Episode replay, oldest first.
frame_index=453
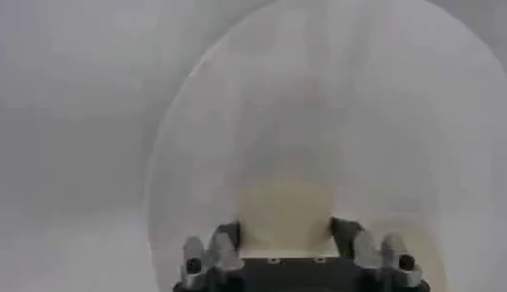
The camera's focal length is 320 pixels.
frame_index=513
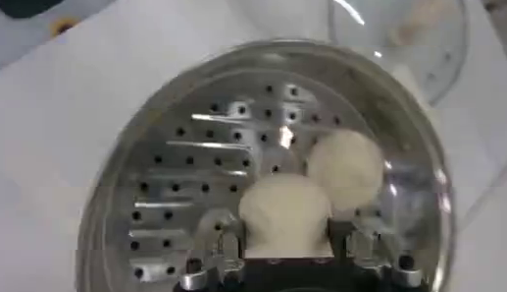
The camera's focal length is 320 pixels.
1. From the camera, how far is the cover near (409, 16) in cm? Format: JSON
{"result_cm": 46.8}
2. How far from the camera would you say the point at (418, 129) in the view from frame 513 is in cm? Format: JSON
{"result_cm": 25.9}
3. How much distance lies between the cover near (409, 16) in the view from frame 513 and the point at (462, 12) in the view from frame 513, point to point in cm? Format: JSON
{"result_cm": 17.8}
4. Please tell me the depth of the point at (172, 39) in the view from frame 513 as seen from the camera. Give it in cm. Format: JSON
{"result_cm": 41.6}
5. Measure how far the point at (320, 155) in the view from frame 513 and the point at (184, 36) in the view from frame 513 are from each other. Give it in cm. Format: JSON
{"result_cm": 25.0}
